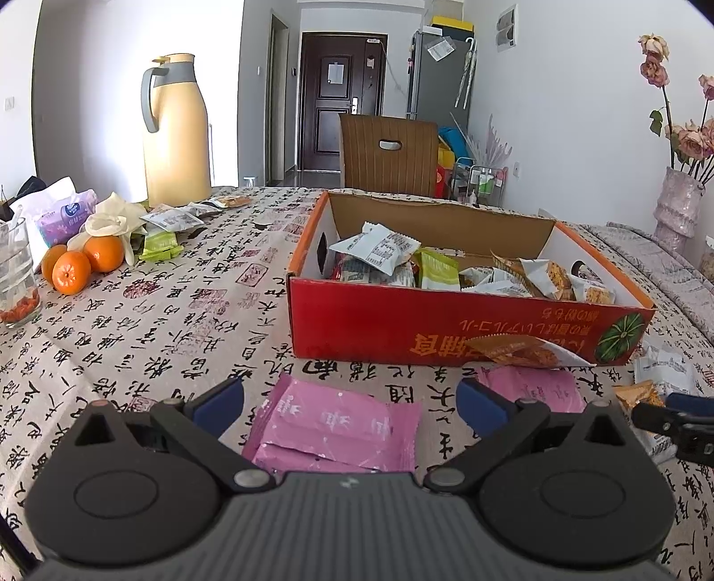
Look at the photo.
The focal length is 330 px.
Input: Which one's nearer, the pink packet located at (339,425) or the brown chair located at (388,152)?
Output: For the pink packet located at (339,425) versus the brown chair located at (388,152), closer to the camera is the pink packet.
Input: Length of the straight line joining the surface at (459,199) and the brown chair located at (388,152)?
Output: Straight-line distance, the surface at (459,199) to the brown chair located at (388,152): 1.192 m.
Input: between the yellow thermos located at (176,130) and the red cardboard box located at (446,331) which is further from camera
Output: Between the red cardboard box located at (446,331) and the yellow thermos located at (176,130), the one that lies farther from the camera is the yellow thermos.
Input: I'm trying to tell which is farther from the camera, the surface at (513,309) or the surface at (472,389).
Output: Measured from the camera, the farther of the surface at (513,309) and the surface at (472,389) is the surface at (513,309).
Input: please estimate depth for the surface at (419,292)
Output: The surface at (419,292) appears at a camera distance of 0.205 m.
Input: Estimate the camera's range to the surface at (538,381).
Output: The camera is separated from the surface at (538,381) by 0.203 m.
